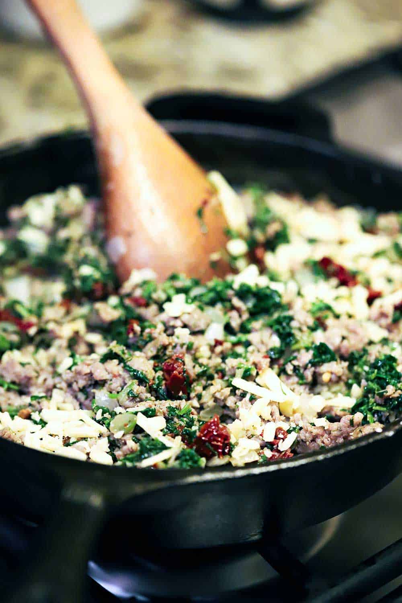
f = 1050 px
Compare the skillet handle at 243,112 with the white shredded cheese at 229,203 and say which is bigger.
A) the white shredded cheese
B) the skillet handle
B) the skillet handle
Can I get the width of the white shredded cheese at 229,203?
1.1 cm.
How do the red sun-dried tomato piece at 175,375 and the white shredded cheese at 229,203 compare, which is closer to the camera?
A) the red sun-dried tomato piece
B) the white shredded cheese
A) the red sun-dried tomato piece
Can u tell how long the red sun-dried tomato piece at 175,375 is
1.7 cm.
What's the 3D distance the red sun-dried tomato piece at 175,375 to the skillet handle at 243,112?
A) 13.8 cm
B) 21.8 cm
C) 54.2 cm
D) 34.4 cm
B) 21.8 cm
